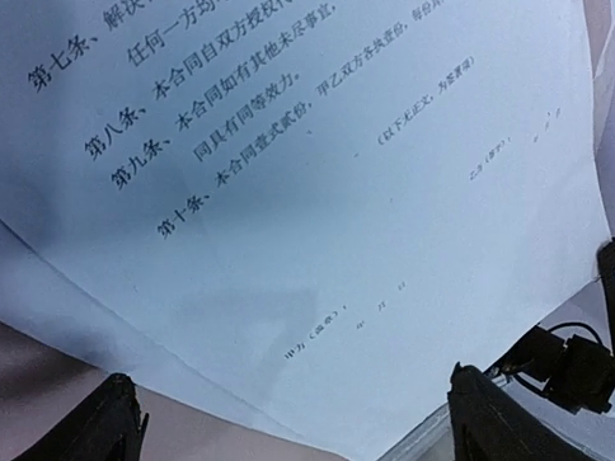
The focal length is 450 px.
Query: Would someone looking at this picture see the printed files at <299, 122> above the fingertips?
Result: Yes.
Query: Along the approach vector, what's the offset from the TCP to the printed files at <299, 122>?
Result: 4.4 centimeters.
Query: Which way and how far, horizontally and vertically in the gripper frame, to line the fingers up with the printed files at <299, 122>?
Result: Right by 0.2 centimeters and up by 4.9 centimeters.
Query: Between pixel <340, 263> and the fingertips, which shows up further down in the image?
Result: The fingertips.
